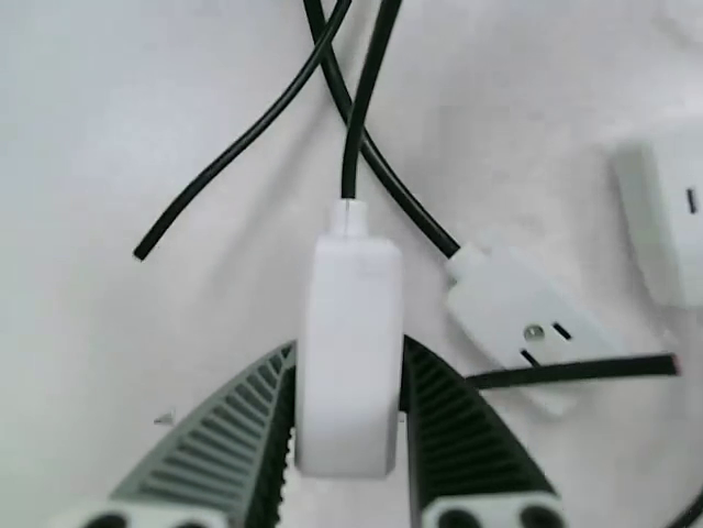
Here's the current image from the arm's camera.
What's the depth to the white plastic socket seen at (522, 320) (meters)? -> 0.122 m
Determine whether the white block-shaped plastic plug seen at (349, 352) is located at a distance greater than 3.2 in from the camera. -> yes
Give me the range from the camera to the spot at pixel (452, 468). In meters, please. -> 0.083 m
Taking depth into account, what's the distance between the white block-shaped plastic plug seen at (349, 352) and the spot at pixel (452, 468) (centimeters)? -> 2.9 cm
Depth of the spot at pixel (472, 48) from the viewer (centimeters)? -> 12.2 cm
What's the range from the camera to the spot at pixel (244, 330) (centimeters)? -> 15.2 cm
